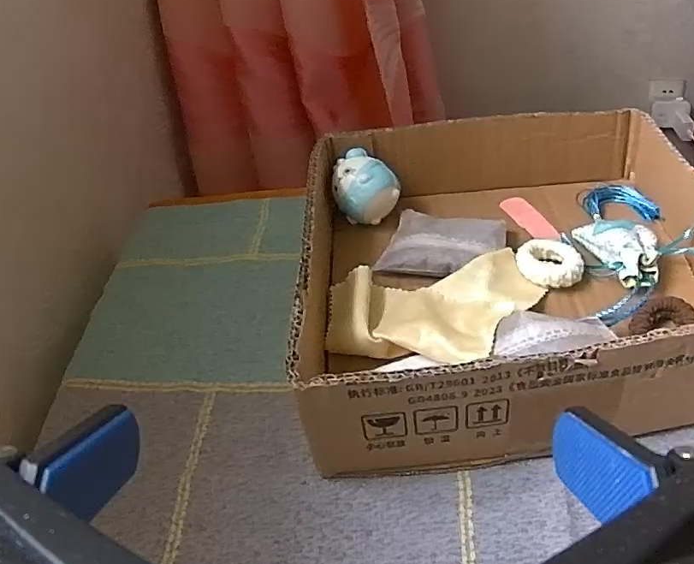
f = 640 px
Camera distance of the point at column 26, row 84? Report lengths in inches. 16.3 inches.
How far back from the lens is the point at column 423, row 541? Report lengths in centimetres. 29.0 centimetres.
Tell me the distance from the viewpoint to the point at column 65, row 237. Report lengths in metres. 0.464 metres.
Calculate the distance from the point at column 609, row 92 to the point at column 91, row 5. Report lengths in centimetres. 102.5 centimetres.
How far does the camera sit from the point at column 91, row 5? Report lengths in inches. 20.6 inches.
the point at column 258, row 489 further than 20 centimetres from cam Yes.
